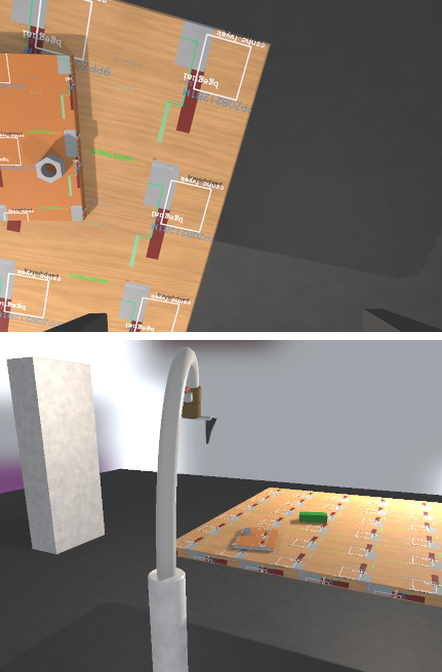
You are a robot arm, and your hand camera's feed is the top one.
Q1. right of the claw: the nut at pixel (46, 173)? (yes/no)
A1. No.

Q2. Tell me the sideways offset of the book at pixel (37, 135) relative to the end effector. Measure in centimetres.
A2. Left by 20.8 cm.

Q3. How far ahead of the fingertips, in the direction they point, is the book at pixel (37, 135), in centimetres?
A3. 27.3 cm.

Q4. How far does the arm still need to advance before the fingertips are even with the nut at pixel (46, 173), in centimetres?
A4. 27.7 cm.

